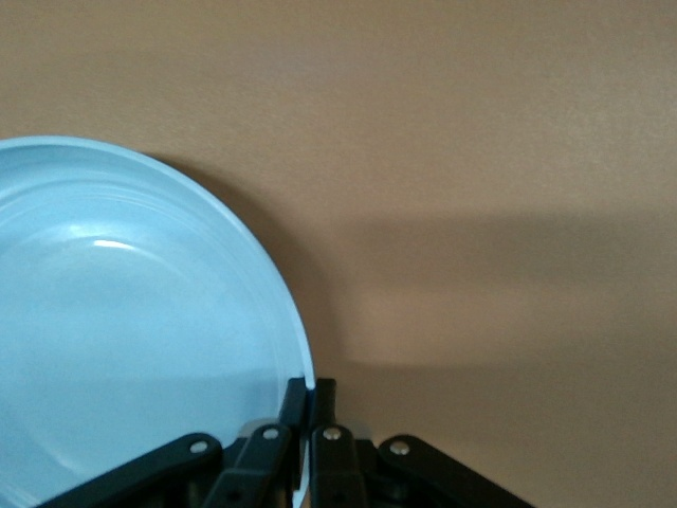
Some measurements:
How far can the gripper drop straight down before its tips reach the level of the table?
1.7 cm
